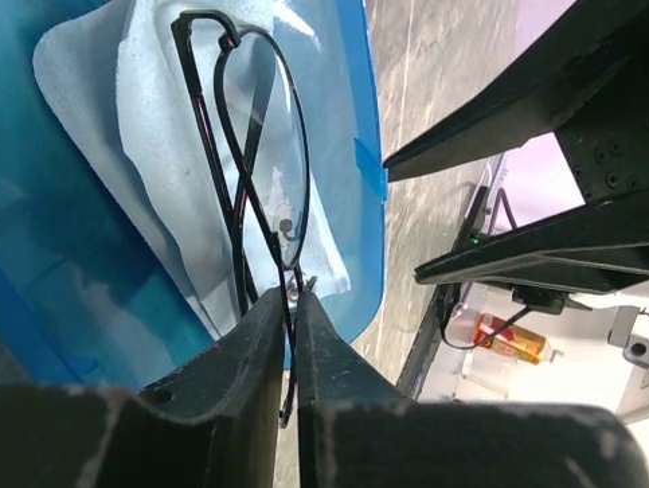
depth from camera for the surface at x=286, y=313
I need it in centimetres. 12.8 cm
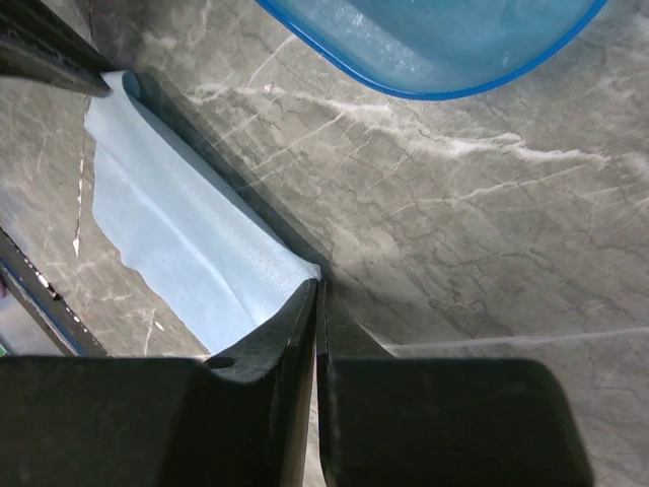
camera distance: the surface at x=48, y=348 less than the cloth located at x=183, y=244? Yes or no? no
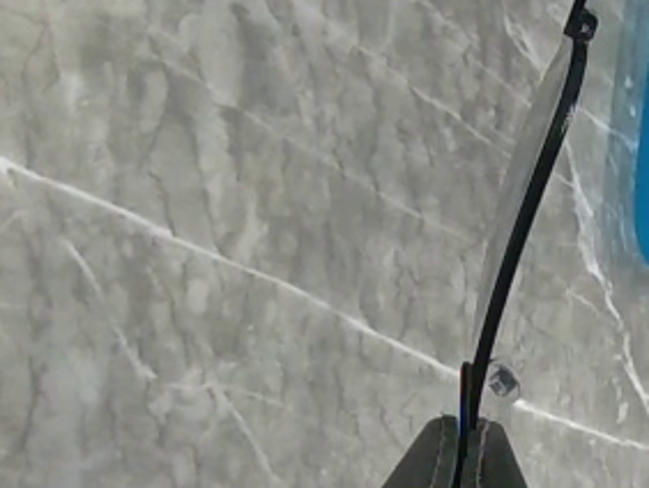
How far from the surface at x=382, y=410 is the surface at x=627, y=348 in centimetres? 11.4 cm
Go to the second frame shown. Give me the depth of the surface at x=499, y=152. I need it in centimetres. 9.5 cm
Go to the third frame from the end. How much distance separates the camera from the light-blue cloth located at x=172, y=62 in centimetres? 11.7 cm
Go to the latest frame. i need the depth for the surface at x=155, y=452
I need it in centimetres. 27.0 cm
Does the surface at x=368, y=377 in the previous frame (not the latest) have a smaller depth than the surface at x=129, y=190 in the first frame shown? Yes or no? yes
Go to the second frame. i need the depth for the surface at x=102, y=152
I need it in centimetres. 19.4 cm
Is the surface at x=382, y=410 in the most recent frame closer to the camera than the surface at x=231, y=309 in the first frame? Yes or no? no
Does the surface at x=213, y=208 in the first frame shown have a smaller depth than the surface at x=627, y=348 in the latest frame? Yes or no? yes
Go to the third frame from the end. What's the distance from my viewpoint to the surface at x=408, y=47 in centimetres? 31.2 cm
